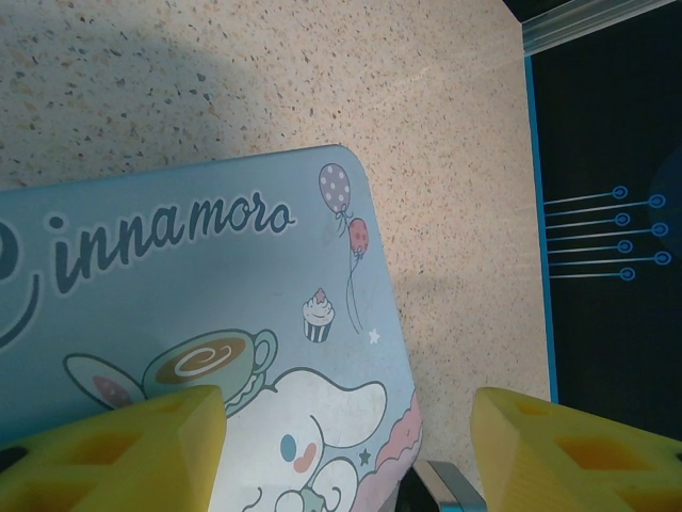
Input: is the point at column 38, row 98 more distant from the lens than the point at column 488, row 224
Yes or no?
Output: No.
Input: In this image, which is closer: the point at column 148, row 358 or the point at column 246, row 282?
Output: The point at column 148, row 358.
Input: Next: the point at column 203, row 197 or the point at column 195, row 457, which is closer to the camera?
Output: The point at column 195, row 457.
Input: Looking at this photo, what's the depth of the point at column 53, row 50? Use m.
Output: 0.148 metres.
